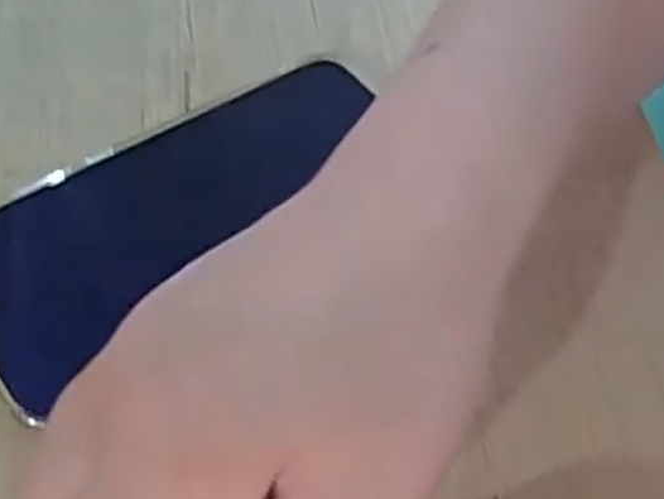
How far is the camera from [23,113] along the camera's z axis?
0.315 m

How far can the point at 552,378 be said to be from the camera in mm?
278

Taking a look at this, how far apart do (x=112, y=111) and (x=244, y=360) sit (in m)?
0.172

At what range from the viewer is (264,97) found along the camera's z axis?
315mm

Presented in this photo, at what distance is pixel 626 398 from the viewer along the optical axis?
0.277 m

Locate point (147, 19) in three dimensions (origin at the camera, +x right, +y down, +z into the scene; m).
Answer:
(-0.072, -0.089, 0.347)

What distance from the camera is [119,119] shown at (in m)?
0.322

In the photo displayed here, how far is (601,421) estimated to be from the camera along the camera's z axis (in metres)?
0.272

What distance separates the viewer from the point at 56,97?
321 mm

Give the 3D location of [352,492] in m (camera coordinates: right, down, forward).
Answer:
(0.003, 0.045, 0.170)

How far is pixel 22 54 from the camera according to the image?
0.328 metres

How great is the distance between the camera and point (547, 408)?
0.891 feet

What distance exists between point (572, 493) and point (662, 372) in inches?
2.02

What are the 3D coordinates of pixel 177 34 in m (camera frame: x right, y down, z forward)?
(-0.060, -0.083, 0.345)
